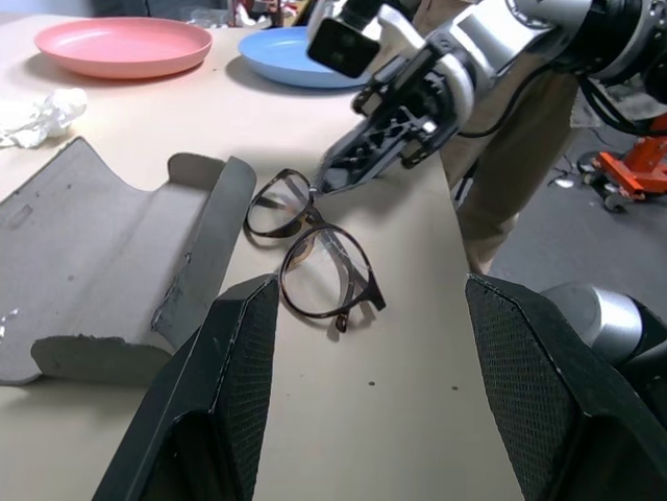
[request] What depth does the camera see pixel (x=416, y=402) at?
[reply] Approximately 17.0 centimeters
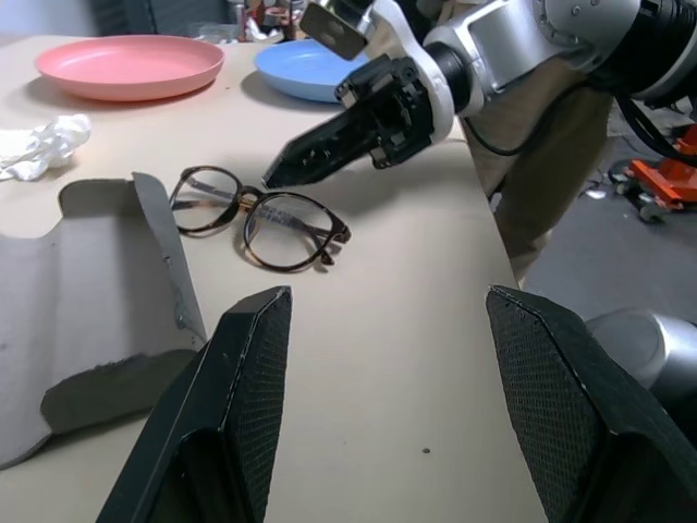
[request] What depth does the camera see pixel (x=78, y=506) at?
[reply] Approximately 13.8 centimeters
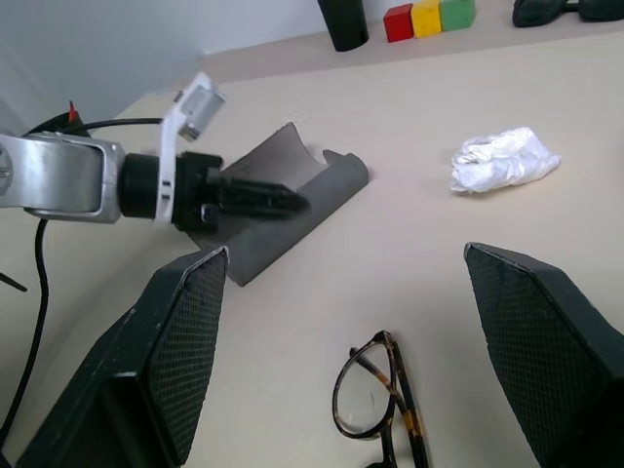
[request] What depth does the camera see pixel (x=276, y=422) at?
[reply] Approximately 22.9 centimeters
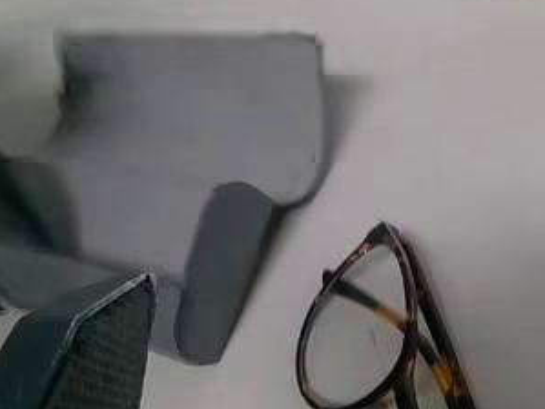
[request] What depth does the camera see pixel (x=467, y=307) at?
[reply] Approximately 21.1 centimeters
